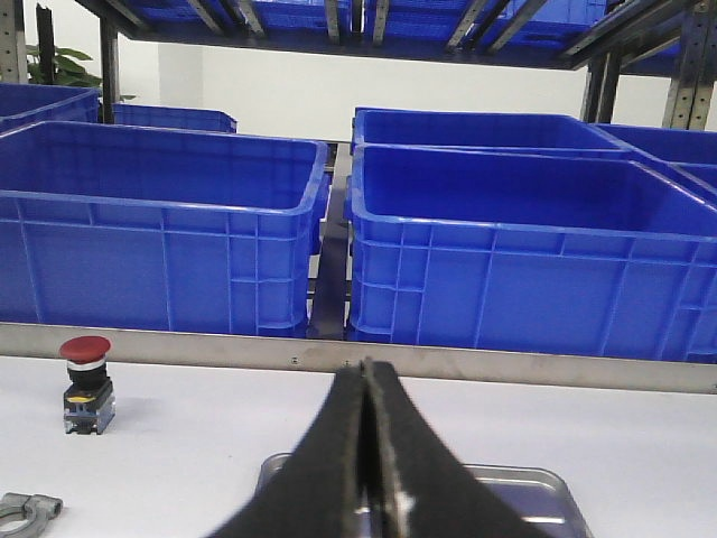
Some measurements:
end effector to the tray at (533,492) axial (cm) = 24
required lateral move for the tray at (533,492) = right
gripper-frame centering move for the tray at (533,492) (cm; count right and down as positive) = 13, 25
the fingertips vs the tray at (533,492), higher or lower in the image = higher
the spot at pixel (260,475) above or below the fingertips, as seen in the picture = below
